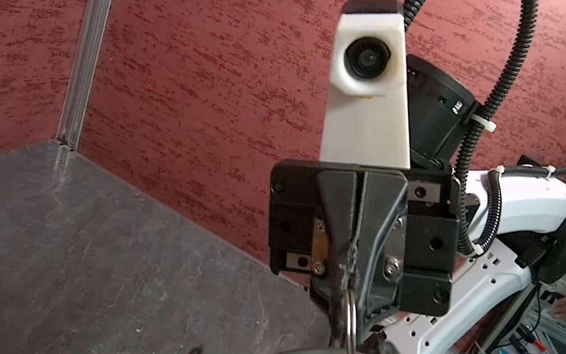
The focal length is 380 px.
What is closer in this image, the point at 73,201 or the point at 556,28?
the point at 556,28

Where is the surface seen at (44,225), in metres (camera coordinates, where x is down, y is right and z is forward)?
(0.073, -0.395, 0.644)

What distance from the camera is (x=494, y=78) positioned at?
655mm

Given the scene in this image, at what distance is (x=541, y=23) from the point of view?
2.011 ft

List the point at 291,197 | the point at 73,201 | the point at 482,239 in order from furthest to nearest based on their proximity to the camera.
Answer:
the point at 73,201 → the point at 482,239 → the point at 291,197

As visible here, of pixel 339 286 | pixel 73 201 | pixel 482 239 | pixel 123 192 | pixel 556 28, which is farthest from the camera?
pixel 123 192

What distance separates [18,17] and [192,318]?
1.886ft

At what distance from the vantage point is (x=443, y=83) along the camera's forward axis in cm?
25.4

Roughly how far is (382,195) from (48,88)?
0.85 meters

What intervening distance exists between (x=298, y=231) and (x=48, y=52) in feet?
2.53

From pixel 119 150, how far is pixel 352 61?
84.7 cm

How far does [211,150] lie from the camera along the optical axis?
841mm

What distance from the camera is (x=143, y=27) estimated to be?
2.623 ft

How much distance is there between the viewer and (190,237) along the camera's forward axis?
2.535 ft

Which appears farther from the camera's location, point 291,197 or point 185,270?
point 185,270

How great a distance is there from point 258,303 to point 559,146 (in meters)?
0.60

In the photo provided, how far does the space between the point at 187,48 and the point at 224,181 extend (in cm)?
27.9

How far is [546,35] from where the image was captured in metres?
0.61

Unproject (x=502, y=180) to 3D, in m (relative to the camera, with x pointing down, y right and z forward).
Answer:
(0.002, 0.221, 0.375)

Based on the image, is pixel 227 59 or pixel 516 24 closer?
pixel 516 24

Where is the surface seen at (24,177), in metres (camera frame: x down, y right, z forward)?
(-0.002, -0.481, 0.718)

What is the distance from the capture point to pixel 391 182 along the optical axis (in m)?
0.18

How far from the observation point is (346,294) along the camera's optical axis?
0.14 m
